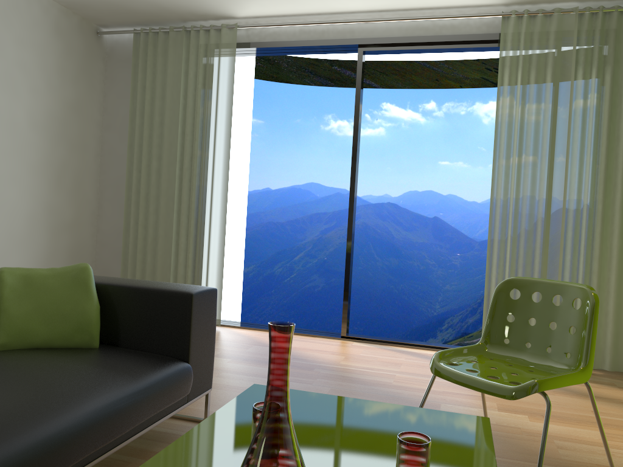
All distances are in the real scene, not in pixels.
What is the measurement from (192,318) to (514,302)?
4.53ft

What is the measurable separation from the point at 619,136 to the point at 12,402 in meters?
3.96

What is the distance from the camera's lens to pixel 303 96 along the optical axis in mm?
10606

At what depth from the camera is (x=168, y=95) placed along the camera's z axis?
472 centimetres

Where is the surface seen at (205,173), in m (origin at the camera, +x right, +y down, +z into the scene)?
(-0.91, -0.52, 4.64)

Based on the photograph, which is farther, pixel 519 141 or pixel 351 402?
pixel 519 141

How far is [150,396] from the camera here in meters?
1.91

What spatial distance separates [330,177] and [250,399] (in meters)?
9.06

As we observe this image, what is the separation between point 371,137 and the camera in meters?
10.6

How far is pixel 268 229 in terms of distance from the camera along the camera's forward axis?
415 inches

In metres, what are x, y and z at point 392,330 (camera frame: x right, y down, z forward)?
(1.57, 1.89, 10.51)

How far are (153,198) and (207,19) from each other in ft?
5.28

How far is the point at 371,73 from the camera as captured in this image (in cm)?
1056

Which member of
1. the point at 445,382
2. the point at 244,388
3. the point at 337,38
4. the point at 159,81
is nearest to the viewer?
the point at 244,388

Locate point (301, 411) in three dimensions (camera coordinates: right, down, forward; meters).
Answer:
(-0.03, 0.55, 1.68)

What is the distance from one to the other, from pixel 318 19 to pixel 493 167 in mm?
1874

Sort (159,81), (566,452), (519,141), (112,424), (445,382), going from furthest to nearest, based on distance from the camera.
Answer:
(159,81) → (519,141) → (445,382) → (566,452) → (112,424)

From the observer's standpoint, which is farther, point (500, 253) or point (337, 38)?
point (337, 38)

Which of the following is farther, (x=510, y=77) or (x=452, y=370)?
(x=510, y=77)

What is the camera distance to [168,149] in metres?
4.74

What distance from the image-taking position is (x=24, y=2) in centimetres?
412

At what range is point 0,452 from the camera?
1301mm

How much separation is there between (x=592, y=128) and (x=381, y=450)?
3.29 meters
